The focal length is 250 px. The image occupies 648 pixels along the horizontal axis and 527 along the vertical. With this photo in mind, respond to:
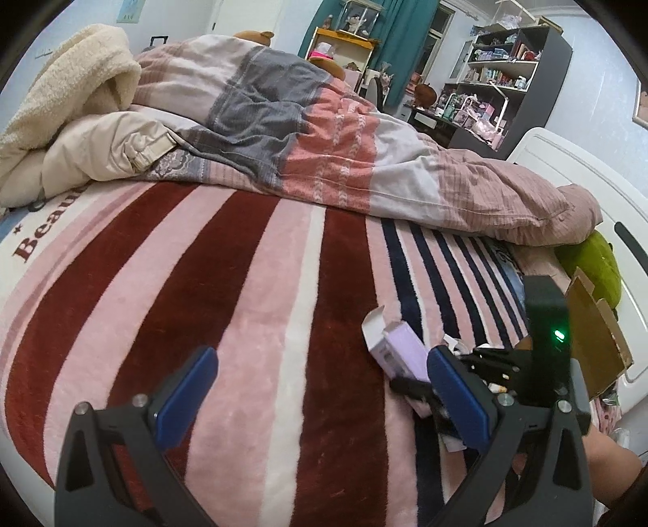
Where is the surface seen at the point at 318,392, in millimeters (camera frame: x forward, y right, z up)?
(187, -4, -96)

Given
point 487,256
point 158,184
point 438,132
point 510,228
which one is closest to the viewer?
point 158,184

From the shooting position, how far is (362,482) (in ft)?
0.455

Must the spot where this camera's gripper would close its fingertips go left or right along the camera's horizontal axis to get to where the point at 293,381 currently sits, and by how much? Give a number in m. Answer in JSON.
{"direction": "left", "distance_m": 0.024}

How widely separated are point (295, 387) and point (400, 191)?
1.240ft

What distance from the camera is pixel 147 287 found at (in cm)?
19.2

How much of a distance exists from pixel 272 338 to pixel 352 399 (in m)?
0.087

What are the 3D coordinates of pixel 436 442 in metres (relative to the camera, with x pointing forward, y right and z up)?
(0.177, 0.107, -0.159)

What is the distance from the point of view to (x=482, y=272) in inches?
18.10

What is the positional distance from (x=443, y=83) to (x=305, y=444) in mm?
3165

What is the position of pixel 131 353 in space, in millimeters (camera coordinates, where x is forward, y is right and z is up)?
(147, -153, -63)

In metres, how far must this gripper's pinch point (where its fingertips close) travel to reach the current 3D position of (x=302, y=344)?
0.091

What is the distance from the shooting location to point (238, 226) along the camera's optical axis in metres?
0.299

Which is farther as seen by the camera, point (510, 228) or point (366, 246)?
point (510, 228)

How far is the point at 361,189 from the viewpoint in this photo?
408mm

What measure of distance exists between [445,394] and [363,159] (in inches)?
16.00

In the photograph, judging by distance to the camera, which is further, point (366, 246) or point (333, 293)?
point (366, 246)

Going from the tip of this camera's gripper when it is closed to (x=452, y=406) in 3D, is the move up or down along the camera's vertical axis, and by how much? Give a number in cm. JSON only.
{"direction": "down", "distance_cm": 1.9}

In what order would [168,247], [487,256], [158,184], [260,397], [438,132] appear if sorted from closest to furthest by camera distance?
[260,397] → [168,247] → [158,184] → [487,256] → [438,132]

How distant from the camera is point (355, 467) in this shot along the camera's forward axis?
14.7 cm

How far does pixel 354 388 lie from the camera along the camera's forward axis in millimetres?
199

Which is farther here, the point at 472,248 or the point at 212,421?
the point at 472,248

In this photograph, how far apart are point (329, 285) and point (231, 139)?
29.5 centimetres

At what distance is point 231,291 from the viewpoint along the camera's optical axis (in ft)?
0.748

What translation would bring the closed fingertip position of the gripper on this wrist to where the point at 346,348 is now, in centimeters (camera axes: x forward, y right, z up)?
(9.7, 2.2, -3.5)

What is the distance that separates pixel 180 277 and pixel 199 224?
8.8 centimetres

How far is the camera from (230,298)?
0.730 ft
